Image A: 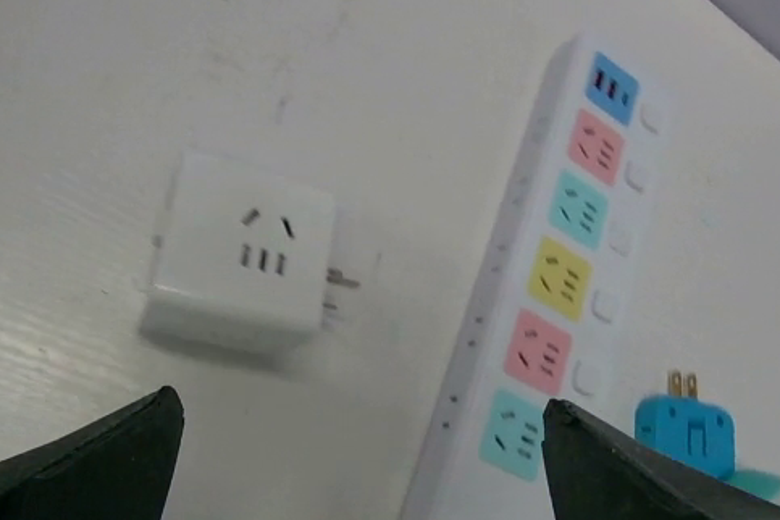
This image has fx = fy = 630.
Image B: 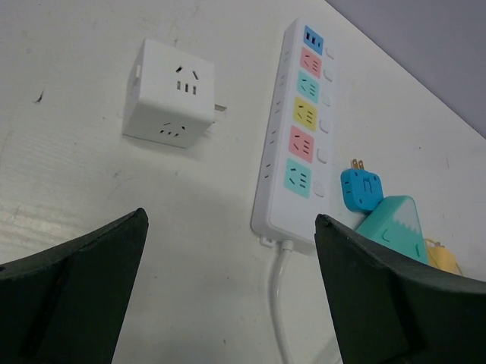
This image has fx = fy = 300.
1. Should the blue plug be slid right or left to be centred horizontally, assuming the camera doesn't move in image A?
left
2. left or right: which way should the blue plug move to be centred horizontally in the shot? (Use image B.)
left
